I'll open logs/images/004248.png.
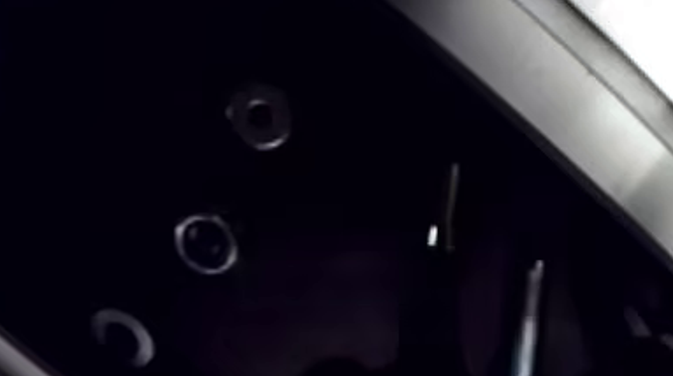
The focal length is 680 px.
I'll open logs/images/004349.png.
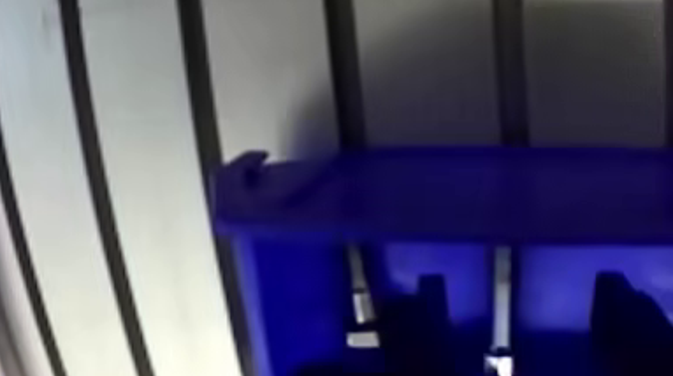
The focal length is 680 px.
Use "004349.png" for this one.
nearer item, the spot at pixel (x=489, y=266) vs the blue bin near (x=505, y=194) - The blue bin near (x=505, y=194).
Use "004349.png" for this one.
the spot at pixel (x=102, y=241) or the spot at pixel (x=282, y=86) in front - The spot at pixel (x=282, y=86).
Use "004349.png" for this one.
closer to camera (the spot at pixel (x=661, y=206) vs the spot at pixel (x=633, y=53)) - The spot at pixel (x=661, y=206).
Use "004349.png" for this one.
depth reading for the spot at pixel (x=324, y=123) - 21.1 cm.
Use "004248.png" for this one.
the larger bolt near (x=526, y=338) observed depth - 17.5 cm.
